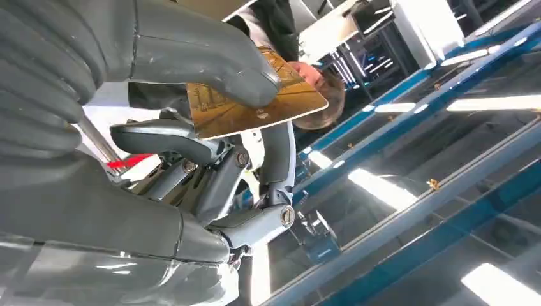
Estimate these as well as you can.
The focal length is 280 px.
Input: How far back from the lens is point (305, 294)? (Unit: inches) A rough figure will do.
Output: around 93 inches
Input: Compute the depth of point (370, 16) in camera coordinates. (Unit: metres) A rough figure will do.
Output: around 2.78 metres
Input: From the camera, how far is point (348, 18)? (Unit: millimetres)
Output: around 2751 millimetres
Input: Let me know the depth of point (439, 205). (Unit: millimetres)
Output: around 2287 millimetres
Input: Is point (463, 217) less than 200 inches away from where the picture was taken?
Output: yes
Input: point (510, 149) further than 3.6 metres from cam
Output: no
